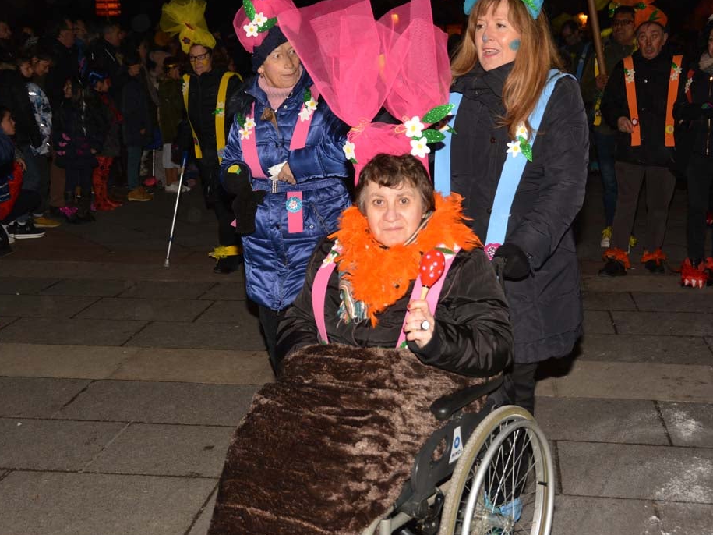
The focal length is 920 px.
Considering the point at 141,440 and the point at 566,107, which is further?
the point at 141,440

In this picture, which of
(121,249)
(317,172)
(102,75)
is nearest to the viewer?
(317,172)

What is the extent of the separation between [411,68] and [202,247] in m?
5.88

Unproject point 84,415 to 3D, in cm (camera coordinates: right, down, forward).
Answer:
(-140, 76, 472)

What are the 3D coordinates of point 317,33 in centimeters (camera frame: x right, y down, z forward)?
(-13, -79, 311)

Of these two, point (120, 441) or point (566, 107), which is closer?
point (566, 107)

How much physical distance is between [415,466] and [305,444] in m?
0.31

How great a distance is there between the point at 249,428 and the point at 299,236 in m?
1.56

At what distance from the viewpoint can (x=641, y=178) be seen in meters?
7.07

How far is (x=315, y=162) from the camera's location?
403 centimetres

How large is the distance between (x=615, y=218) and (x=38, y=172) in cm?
544

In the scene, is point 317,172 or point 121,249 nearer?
point 317,172

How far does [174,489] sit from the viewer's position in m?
3.90

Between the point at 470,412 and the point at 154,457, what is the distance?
1.89m

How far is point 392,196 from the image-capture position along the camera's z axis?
2.97 m

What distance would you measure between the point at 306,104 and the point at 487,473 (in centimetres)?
187

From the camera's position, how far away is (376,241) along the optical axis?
3014mm

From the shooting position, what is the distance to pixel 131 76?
11443 mm

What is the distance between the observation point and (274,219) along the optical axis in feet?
13.4

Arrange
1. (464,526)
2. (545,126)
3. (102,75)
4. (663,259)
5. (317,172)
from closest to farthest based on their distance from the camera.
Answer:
(464,526) → (545,126) → (317,172) → (663,259) → (102,75)

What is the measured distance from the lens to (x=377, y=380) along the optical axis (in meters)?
2.72

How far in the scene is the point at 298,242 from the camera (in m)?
4.08

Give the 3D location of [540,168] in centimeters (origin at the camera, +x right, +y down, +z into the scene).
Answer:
(66, -35, 331)
